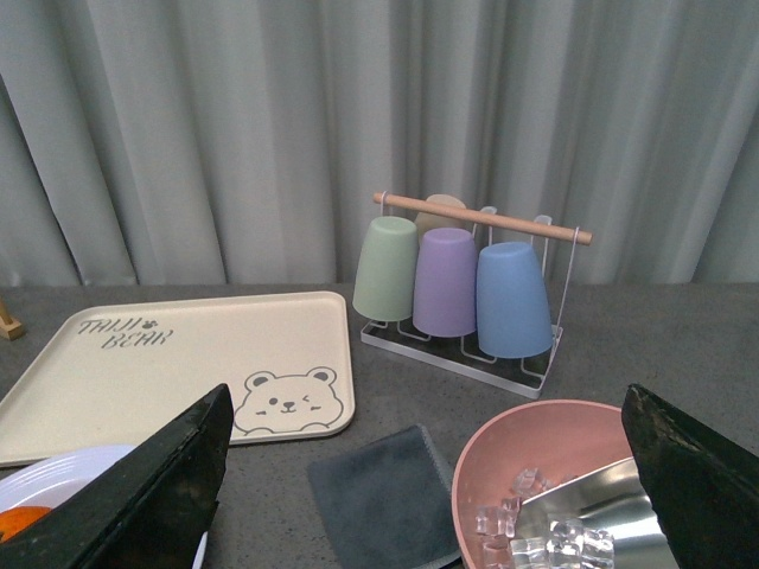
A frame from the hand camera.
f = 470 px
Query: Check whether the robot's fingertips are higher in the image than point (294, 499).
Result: yes
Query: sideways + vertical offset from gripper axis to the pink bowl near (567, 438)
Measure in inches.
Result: 5.7 inches to the right; 9.1 inches down
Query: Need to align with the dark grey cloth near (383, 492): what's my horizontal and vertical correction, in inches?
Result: 0.2 inches to the left; 11.5 inches down
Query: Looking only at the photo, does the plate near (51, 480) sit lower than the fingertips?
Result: yes
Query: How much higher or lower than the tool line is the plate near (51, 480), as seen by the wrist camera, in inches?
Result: 10.9 inches down
